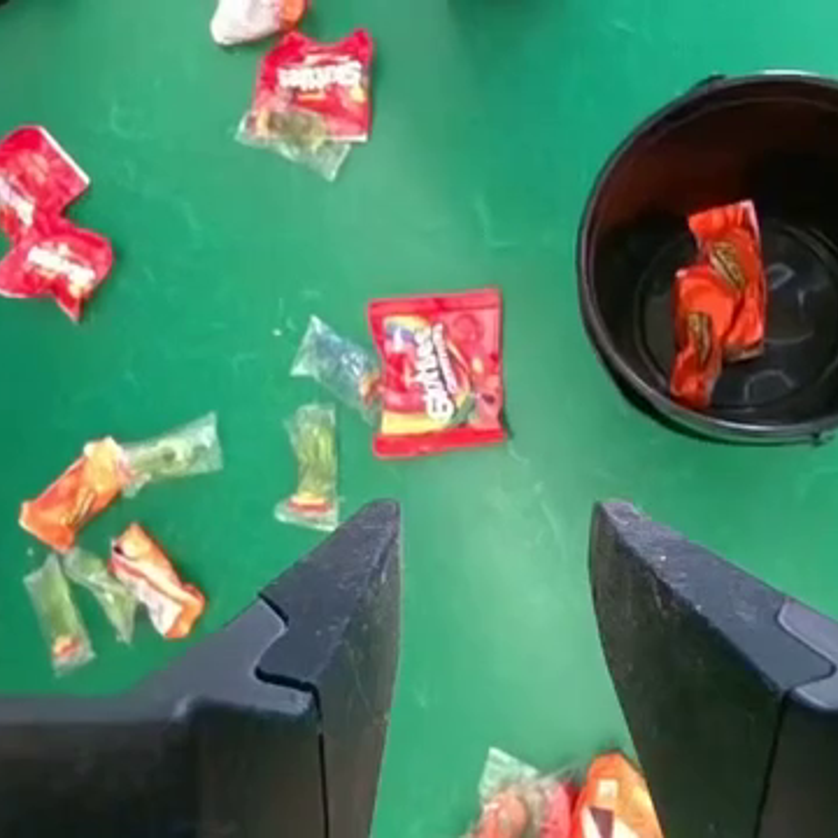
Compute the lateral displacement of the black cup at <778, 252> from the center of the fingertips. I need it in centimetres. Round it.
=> 17 centimetres to the right.
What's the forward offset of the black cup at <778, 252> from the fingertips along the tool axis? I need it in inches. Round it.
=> 12 inches along the approach axis.
